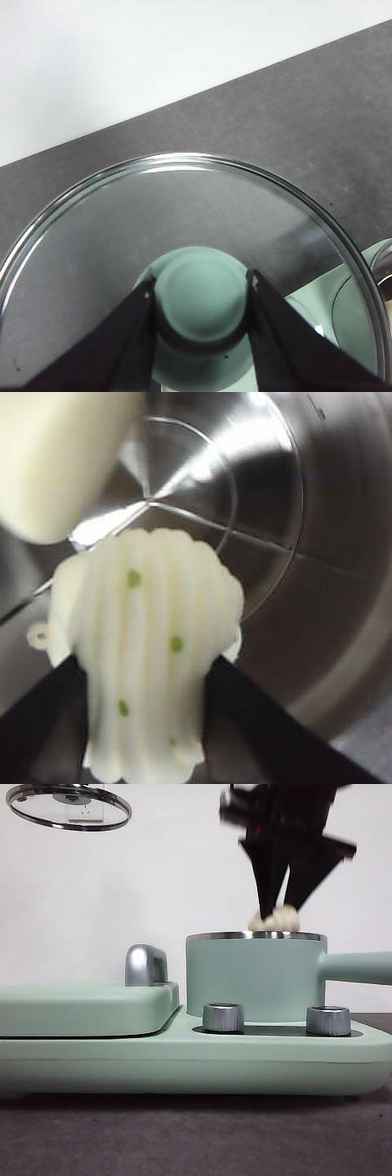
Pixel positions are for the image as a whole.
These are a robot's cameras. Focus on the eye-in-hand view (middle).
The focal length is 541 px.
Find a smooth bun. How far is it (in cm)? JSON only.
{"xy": [42, 432], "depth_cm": 14.8}
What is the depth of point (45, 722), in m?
0.088
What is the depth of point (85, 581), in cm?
11.6
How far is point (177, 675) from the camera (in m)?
0.106
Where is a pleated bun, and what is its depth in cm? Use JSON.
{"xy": [143, 642], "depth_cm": 10.6}
